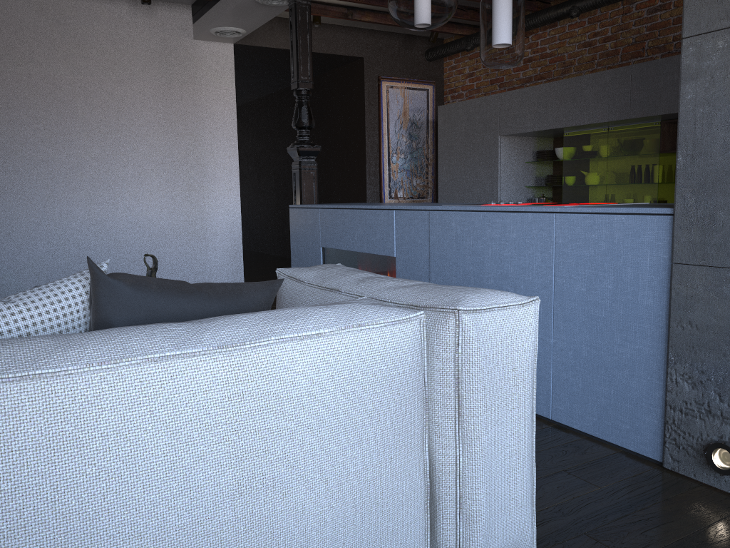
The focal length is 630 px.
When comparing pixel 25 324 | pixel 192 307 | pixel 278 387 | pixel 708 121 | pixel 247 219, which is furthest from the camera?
pixel 247 219

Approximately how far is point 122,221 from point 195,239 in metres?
0.71

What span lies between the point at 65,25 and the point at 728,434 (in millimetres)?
5848

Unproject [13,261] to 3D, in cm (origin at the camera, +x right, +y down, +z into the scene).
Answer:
(-307, -14, 551)

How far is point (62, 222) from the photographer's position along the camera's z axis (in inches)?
223

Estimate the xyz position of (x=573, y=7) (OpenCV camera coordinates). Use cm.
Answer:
(182, -236, 553)

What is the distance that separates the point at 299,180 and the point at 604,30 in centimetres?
314

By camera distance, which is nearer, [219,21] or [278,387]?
[278,387]

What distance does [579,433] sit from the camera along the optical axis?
237 centimetres

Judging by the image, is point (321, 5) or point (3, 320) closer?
point (3, 320)

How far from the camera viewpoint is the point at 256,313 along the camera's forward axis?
1320mm

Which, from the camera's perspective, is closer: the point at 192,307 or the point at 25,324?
the point at 25,324

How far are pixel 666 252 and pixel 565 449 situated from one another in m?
0.76

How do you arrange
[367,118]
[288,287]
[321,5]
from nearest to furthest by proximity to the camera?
[288,287] → [321,5] → [367,118]

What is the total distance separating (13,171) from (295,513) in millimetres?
5315

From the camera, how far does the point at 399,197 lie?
7406mm

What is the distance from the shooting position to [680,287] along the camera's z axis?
1949mm

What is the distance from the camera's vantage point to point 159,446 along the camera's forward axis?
3.52ft

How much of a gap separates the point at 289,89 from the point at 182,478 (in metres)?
8.32

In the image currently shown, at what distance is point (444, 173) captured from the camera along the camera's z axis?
21.7 feet

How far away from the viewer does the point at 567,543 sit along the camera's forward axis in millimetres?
1632

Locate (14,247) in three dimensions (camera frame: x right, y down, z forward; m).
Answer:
(-3.05, -0.27, 5.51)

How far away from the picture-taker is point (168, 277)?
6.20 metres
